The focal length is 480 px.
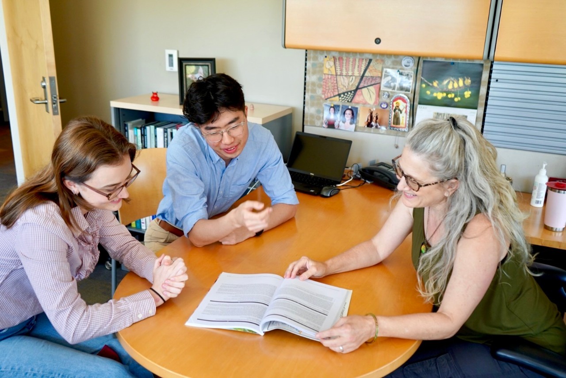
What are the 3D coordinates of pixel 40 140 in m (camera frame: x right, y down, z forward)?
(-1.41, -0.28, 2.80)

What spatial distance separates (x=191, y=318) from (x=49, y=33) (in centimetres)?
191

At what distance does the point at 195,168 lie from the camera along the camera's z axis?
5.75 feet

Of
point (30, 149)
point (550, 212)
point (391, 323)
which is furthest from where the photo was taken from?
point (30, 149)

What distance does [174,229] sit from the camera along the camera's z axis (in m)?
1.98

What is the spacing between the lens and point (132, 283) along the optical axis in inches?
54.9

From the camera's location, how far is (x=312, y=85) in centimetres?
262

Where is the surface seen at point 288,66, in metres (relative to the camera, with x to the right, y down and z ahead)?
(0.03, -0.67, 2.65)

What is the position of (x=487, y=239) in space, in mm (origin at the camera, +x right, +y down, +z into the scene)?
(538, 133, 1271)

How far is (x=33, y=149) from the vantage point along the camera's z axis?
113 inches

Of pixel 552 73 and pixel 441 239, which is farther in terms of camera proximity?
pixel 552 73

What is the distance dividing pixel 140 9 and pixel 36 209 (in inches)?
81.5

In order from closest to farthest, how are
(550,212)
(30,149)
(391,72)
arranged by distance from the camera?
(550,212), (391,72), (30,149)

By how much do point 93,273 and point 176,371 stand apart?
202 cm

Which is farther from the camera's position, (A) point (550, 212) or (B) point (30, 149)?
(B) point (30, 149)

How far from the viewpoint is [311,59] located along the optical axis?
8.46 ft

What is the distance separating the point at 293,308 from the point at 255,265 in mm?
310

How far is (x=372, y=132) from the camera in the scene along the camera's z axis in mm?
2555

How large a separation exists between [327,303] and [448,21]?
4.23 ft

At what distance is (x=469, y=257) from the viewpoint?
4.13 feet

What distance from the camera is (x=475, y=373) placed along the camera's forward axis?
1322mm

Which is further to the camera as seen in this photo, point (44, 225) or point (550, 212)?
point (550, 212)

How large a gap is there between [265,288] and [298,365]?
29cm
